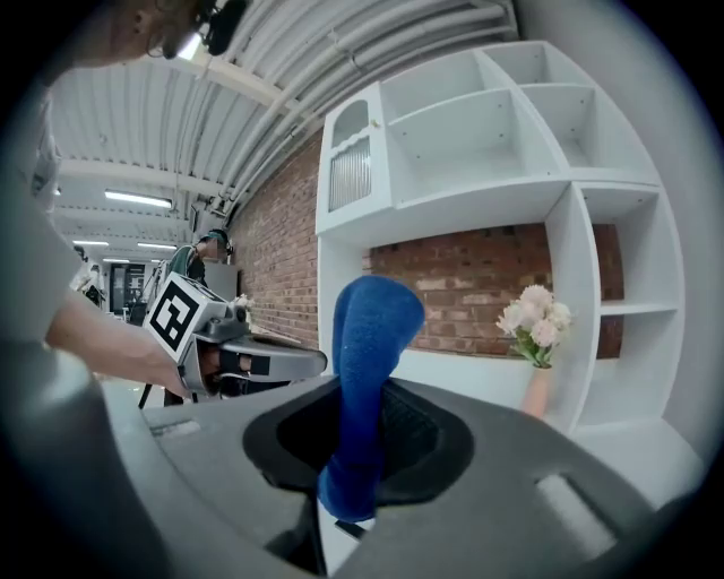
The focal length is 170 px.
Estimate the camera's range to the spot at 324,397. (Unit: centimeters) 7.8 centimeters.
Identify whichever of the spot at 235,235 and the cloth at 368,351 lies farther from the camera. The spot at 235,235.
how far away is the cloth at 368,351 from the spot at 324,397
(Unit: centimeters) 3.7 centimeters.
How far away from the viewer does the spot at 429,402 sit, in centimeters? 6.7 centimeters.
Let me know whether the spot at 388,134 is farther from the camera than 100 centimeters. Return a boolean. False
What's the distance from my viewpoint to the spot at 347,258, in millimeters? 693 millimeters.
